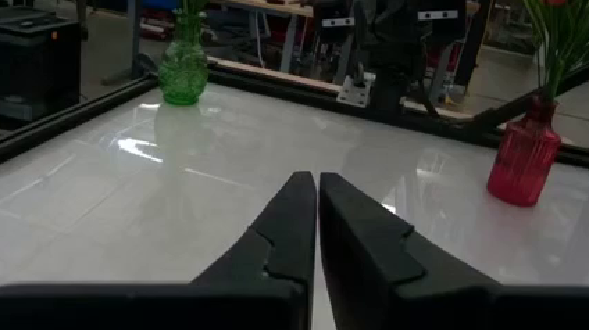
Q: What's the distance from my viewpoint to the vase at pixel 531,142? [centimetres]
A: 51.8 centimetres.
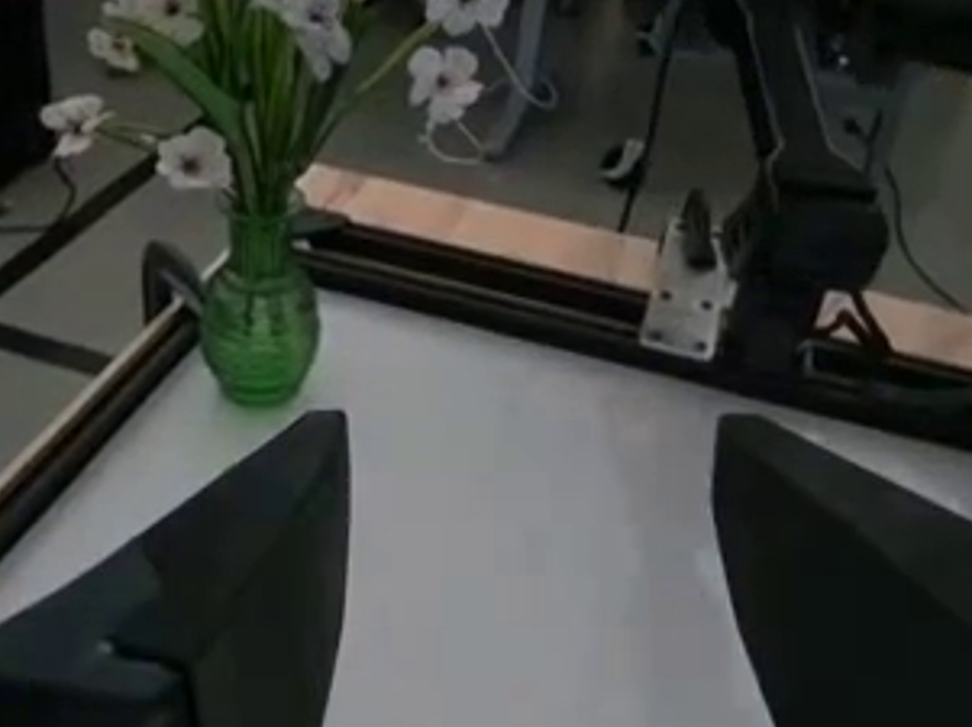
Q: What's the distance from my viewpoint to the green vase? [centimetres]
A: 62.3 centimetres.
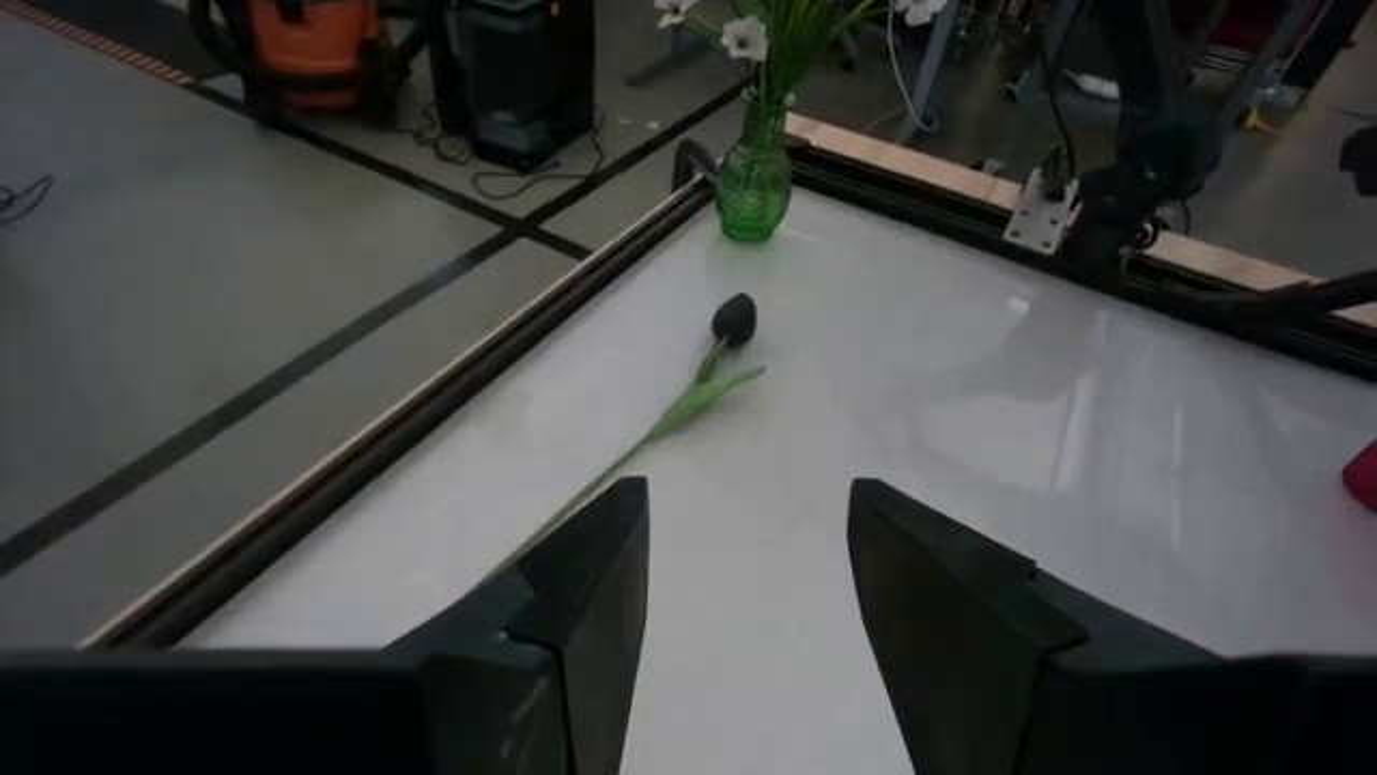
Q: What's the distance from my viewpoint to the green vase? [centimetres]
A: 64.1 centimetres.
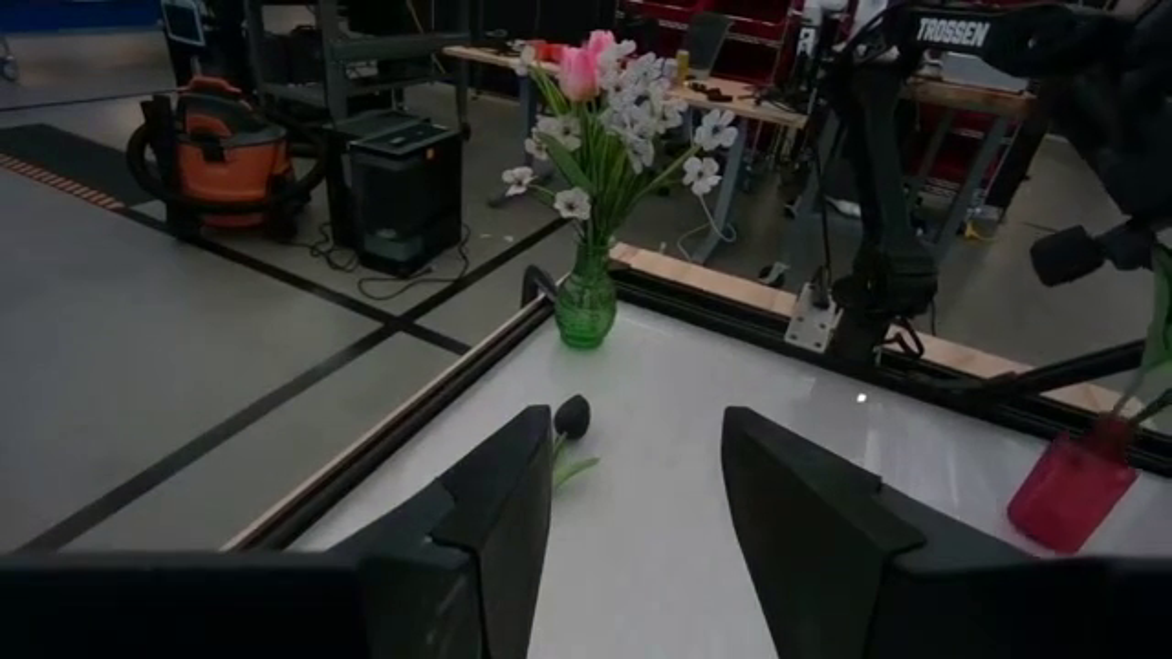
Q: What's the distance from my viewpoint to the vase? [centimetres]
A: 68.6 centimetres.
